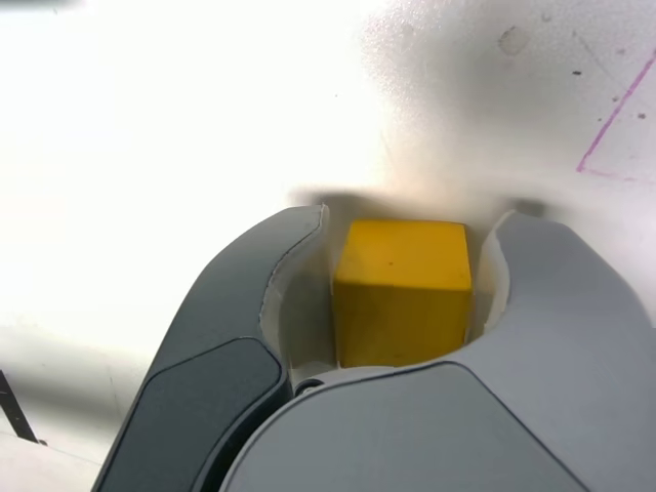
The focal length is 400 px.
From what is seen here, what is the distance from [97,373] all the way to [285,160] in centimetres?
20.6

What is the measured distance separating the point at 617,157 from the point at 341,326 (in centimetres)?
9.9

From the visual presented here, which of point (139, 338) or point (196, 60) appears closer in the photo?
point (196, 60)

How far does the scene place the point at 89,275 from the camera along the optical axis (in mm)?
206

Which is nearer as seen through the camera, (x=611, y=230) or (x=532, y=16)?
(x=532, y=16)

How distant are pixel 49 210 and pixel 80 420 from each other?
193 millimetres

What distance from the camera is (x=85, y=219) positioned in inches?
7.30

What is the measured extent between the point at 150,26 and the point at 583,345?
14.9cm

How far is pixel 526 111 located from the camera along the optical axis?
0.392ft

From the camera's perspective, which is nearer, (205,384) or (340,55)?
(205,384)

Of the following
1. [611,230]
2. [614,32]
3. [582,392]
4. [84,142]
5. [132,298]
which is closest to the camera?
[582,392]

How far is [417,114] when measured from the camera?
0.13 metres

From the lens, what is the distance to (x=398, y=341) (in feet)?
0.40

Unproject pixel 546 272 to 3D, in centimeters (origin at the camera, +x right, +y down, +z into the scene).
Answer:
(4.3, 0.5, 7.8)

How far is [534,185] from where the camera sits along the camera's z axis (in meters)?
0.13

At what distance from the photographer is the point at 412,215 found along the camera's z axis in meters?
0.15

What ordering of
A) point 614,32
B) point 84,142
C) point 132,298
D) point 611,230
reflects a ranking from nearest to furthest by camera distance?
point 614,32, point 611,230, point 84,142, point 132,298

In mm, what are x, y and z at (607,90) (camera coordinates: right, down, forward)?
(80, -44, 112)

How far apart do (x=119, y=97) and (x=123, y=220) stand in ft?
0.18

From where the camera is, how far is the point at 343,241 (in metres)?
0.16

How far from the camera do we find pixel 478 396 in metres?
0.06

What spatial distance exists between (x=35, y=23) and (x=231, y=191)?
0.09 m

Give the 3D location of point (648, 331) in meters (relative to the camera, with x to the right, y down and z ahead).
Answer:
(0.053, 0.014, 0.065)
